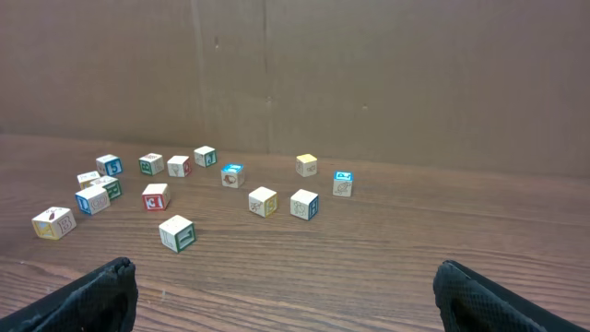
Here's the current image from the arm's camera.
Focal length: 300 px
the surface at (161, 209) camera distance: 454 mm
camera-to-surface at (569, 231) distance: 414 mm
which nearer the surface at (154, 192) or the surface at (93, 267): The surface at (93, 267)
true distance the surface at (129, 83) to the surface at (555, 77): 821 mm
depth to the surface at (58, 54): 667 mm
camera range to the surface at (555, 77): 498 mm
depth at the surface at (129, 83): 660 mm
